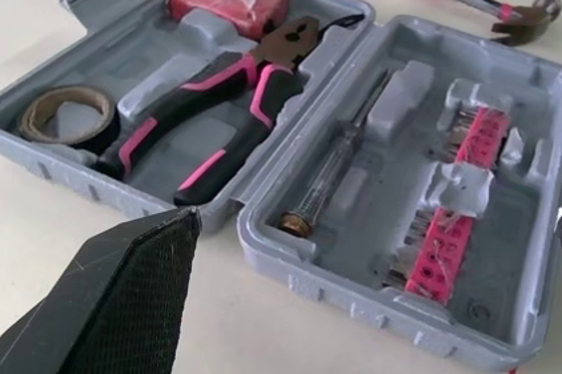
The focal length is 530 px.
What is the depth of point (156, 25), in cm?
30.3
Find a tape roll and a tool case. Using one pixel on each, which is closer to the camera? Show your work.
Tape roll: pixel (41, 111), depth ≈ 24.0 cm
Tool case: pixel (446, 71), depth ≈ 31.1 cm
Comparison: 24.0 < 31.1
Answer: tape roll
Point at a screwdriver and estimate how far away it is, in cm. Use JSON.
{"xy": [298, 221], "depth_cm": 21.2}
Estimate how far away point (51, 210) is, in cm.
21.4
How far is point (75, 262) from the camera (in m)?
0.072
